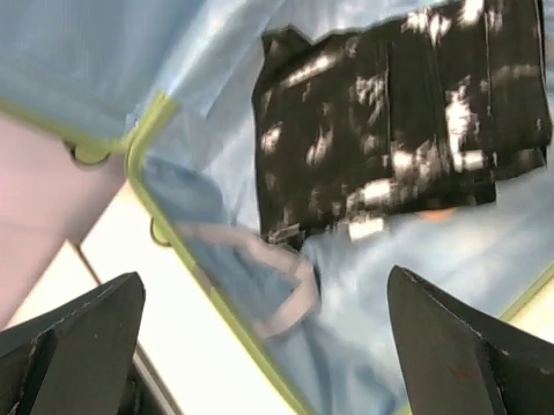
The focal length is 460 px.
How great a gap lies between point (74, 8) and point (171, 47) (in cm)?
10.9

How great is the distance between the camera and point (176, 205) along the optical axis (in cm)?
51.9

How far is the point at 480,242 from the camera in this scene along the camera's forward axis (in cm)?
43.0

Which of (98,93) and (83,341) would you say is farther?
(98,93)

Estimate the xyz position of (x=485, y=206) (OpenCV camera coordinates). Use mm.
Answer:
(200, -1, 436)

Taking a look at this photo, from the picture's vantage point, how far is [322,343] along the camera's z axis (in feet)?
1.500

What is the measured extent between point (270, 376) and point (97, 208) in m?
0.498

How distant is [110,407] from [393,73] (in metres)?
0.375

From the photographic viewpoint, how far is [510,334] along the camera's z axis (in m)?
0.087

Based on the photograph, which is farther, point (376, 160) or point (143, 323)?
point (143, 323)

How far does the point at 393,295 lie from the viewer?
14.4 centimetres

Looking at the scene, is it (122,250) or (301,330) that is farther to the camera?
(122,250)

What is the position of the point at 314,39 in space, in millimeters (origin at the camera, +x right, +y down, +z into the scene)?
(45, -205, 562)

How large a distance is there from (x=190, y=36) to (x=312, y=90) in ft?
0.532

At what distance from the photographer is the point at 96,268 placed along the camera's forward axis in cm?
69.2

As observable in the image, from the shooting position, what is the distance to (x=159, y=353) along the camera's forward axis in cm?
58.7

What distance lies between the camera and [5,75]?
0.449 meters
